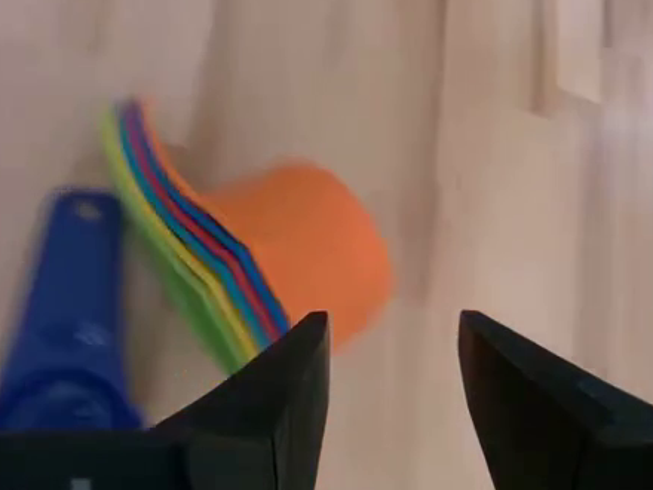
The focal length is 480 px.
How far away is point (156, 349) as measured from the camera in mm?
222

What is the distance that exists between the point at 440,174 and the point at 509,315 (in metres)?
0.095

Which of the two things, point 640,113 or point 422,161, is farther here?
point 640,113

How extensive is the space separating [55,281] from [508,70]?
0.290 m

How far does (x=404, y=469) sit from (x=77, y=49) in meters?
0.263

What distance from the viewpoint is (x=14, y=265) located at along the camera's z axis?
210 mm

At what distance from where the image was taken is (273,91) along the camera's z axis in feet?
0.854

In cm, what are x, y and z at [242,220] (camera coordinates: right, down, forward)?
(-2.9, -0.8, 16.9)

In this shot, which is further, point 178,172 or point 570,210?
point 570,210

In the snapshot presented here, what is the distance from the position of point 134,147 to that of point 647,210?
13.52 inches

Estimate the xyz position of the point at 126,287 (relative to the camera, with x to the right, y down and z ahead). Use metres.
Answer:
(-0.090, 0.019, 0.222)

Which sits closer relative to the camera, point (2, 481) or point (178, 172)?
point (2, 481)

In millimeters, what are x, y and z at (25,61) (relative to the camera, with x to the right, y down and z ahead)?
(-136, -83, 224)

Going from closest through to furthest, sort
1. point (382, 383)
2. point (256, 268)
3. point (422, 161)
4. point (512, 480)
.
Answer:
1. point (512, 480)
2. point (256, 268)
3. point (382, 383)
4. point (422, 161)

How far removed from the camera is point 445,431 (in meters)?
0.261

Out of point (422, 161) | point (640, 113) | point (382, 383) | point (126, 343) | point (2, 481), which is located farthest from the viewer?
point (640, 113)

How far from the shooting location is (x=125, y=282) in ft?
0.728

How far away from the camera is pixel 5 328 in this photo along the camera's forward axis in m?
0.205

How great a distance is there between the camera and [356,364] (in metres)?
0.251

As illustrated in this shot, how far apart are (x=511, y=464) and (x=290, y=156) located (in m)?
0.204

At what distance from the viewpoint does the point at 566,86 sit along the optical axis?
0.332 m

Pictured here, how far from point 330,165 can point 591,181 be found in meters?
0.192

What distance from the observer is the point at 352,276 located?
0.177m
